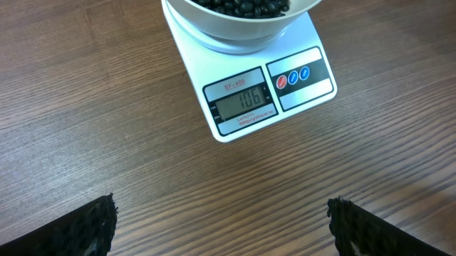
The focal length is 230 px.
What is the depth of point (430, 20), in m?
0.31
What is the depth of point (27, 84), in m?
0.23
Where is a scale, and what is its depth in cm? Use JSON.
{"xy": [261, 78], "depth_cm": 24.6}
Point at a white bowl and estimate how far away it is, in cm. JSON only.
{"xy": [225, 27], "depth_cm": 17.6}
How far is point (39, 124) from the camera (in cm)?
23.0
